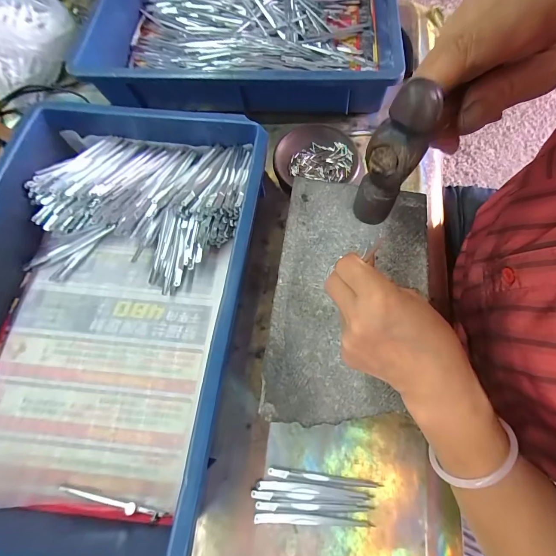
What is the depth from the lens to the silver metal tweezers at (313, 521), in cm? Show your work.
Opposite edges: (253, 518), (371, 522)
Physical span across the view ≈ 10.8 cm
Apparent span = √((371 - 253)² + (522 - 518)²) = 118 px
Focal length ≈ 310 px
Depth = focal length · physical span / apparent span = 310 · 10.8 / 118 = 28.4 cm
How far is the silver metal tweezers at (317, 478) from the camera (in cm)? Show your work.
Opposite edges: (266, 471), (381, 486)
Physical span across the view ≈ 11.0 cm
Apparent span = √((381 - 266)² + (486 - 471)²) = 116 px
Depth = focal length · physical span / apparent span = 310 · 11.0 / 116 = 29.4 cm
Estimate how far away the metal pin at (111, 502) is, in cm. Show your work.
Opposite edges: (59, 490), (172, 519)
Physical span across the view ≈ 10.6 cm
Apparent span = √((172 - 59)² + (519 - 490)²) = 117 px
Depth = focal length · physical span / apparent span = 310 · 10.6 / 117 = 28.1 cm
